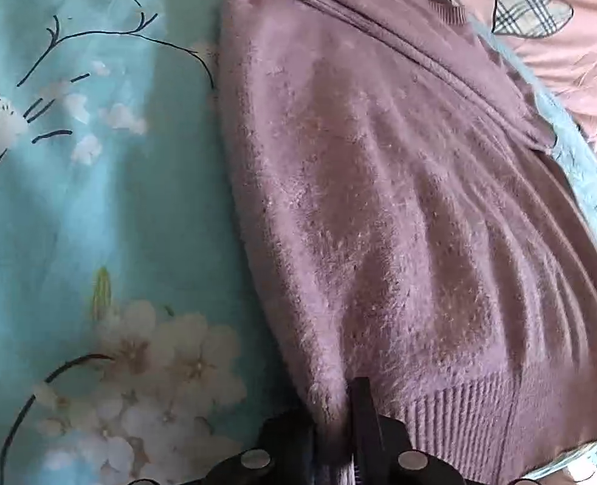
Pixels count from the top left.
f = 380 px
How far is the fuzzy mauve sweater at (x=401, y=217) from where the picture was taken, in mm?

156

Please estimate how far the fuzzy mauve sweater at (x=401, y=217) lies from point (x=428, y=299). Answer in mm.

37

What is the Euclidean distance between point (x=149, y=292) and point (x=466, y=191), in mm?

192

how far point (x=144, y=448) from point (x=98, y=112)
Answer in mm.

107

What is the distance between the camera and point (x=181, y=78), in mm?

144

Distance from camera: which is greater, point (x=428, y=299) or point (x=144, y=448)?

point (x=428, y=299)

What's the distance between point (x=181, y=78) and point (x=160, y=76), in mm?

10

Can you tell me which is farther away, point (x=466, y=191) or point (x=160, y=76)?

point (x=466, y=191)

